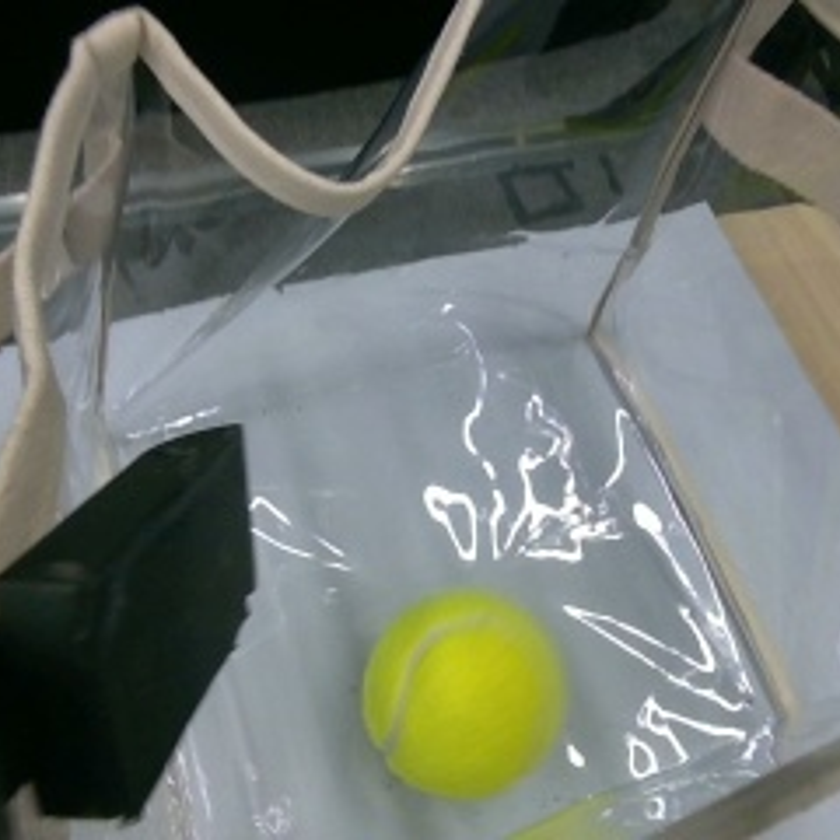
To grasp the ball at x=467, y=691, what opening width is needed?
=> 6.9 centimeters
How far away from the viewer does the ball at x=467, y=691 sit?
=> 24.7 centimeters
